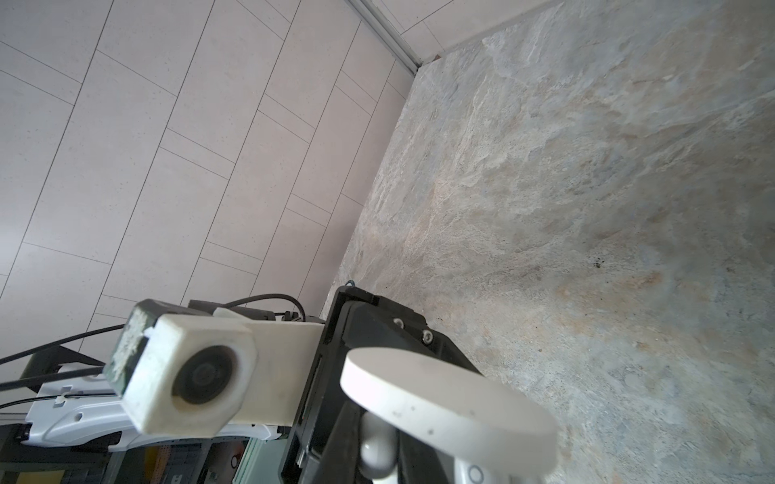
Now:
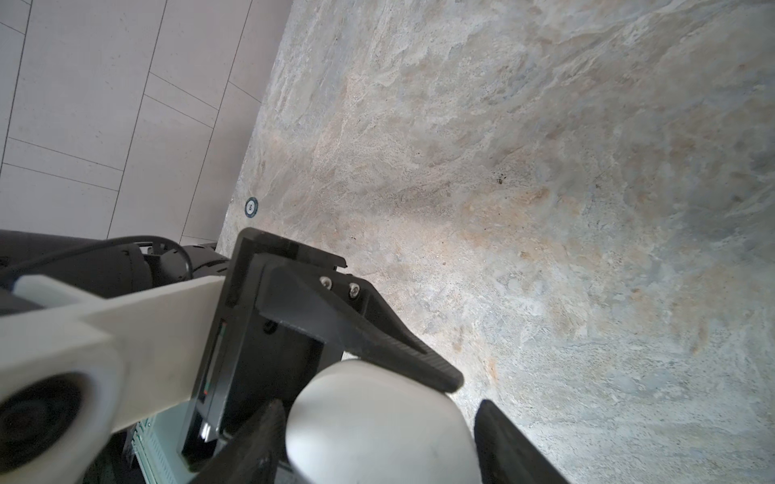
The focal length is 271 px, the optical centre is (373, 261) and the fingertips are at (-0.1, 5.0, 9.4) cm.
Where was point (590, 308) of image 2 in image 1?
[757, 422]
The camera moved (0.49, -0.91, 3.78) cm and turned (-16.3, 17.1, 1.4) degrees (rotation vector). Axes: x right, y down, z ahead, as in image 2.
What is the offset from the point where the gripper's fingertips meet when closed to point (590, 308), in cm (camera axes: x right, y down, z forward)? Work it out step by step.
In image 1: (757, 422)
Lens distortion: small, but non-square pixels can throw off triangulation
Depth ≈ 26.0 cm
Right of the camera ≈ 20.9 cm
Down from the camera ≈ 4.2 cm
From the fingertips = (right, down, depth) - fingertips = (20.9, 4.2, 26.0) - (-0.1, 5.0, 9.4) = (21.0, -0.8, 16.6) cm
Would closing now pinch that exact spot? no
